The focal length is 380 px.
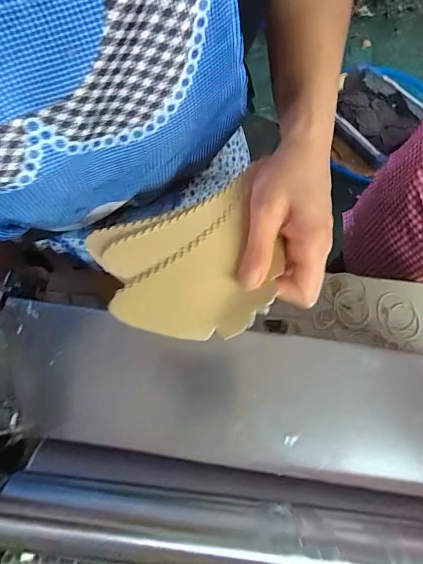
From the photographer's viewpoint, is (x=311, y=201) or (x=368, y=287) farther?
(x=368, y=287)

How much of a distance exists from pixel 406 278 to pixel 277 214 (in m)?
0.362

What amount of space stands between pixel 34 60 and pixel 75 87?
0.023m

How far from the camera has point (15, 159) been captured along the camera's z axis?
20.8 cm

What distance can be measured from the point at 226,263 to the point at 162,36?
0.516 feet

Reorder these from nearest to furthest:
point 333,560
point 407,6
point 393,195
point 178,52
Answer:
1. point 178,52
2. point 333,560
3. point 393,195
4. point 407,6

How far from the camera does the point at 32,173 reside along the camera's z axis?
0.719 feet

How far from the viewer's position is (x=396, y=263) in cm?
53.9

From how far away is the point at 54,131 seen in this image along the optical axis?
8.19 inches

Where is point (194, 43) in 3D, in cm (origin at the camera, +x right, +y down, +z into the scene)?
(-1.0, -13.7, 19.7)

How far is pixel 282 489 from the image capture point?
0.291 metres

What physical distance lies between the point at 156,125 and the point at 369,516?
11.53 inches

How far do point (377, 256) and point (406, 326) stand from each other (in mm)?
108

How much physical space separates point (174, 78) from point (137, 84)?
2.2 centimetres

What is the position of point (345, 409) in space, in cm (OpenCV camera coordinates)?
(10.6, 9.6, 31.8)

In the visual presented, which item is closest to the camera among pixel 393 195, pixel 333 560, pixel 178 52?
pixel 178 52

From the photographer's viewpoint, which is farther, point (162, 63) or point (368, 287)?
point (368, 287)

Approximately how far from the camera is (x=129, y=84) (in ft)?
0.675

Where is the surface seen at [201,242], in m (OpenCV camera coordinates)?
(-0.007, -0.033, 0.288)

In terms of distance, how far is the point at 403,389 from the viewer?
0.322 metres

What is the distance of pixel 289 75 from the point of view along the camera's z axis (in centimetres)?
29.2

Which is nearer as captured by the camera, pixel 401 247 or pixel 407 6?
pixel 401 247

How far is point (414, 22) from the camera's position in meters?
1.592
